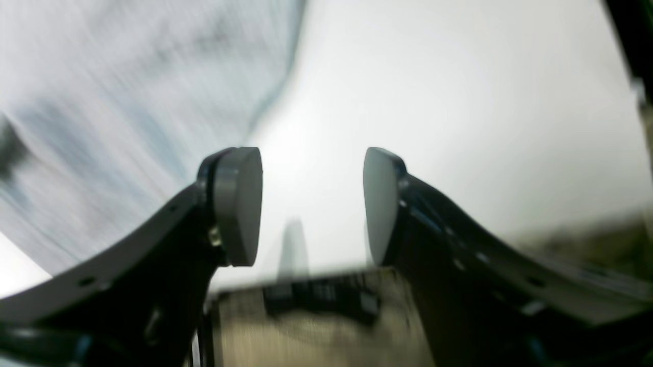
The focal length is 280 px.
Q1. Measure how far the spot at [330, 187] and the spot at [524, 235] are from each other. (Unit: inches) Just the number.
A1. 5.6

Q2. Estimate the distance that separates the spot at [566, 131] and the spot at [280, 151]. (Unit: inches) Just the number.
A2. 8.4

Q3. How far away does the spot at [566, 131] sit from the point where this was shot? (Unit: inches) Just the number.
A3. 8.2

